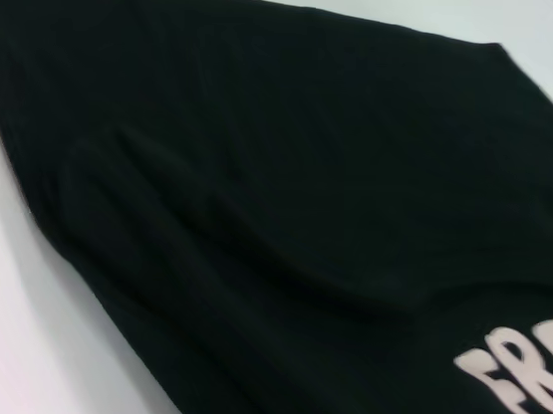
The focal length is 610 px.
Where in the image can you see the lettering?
[533, 373]

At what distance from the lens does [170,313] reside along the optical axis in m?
0.237

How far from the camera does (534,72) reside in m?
0.641

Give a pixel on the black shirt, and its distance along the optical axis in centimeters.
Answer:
(294, 194), 32.8 centimeters

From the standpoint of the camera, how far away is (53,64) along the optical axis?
32.7 centimetres

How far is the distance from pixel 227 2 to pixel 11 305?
0.999 ft

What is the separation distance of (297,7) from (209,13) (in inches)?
3.60

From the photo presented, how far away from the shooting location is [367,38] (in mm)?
500

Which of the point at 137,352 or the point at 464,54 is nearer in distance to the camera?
the point at 137,352

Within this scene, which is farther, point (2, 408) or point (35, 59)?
point (35, 59)

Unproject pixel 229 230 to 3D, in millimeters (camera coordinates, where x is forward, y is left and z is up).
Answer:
(280, 22, -11)

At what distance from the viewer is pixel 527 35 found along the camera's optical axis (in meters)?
0.724

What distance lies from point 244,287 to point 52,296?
80 mm

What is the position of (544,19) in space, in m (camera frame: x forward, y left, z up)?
(0.804, -0.350, 0.245)

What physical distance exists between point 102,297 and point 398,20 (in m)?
0.454

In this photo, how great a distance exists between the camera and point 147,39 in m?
0.381

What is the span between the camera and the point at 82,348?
22.3 cm

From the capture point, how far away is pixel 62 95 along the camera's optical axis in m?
0.312

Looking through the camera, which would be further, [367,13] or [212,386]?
[367,13]
